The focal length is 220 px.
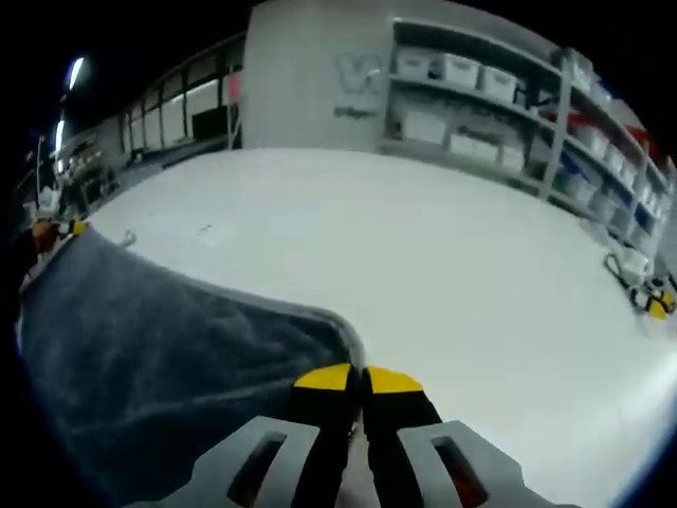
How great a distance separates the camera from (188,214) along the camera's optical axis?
270 mm

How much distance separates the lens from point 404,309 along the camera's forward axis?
160mm

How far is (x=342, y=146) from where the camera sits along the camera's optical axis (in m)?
2.181

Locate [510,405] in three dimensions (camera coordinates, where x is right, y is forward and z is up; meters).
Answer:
(0.100, 0.094, -0.090)

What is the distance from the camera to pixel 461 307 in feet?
0.537

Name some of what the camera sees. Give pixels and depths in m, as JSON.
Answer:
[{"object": "white table", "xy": [444, 275], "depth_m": 0.195}]

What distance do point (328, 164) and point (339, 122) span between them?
77.85 inches

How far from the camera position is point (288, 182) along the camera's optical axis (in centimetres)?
37.9

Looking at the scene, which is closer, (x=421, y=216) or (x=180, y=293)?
(x=180, y=293)

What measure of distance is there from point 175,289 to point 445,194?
444 millimetres

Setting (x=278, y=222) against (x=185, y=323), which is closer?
(x=185, y=323)

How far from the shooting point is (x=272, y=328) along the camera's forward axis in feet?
0.448

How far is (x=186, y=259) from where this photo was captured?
185mm

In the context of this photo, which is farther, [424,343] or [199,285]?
[199,285]

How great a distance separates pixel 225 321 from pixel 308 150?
27.04 inches

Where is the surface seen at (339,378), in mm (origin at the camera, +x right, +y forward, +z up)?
(-6, 92, -52)

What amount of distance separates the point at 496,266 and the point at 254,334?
9.58 inches

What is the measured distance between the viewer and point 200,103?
2404 millimetres
